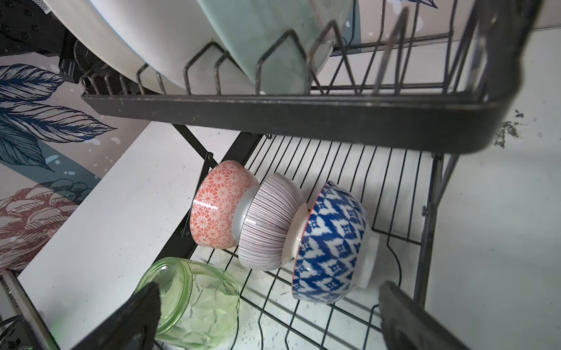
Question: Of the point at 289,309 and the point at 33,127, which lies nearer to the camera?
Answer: the point at 289,309

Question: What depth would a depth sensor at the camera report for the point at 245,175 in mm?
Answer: 281 mm

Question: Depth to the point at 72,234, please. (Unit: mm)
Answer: 498 mm

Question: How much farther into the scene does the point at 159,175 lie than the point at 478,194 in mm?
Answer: 233 mm

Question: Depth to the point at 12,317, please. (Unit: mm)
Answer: 388 mm

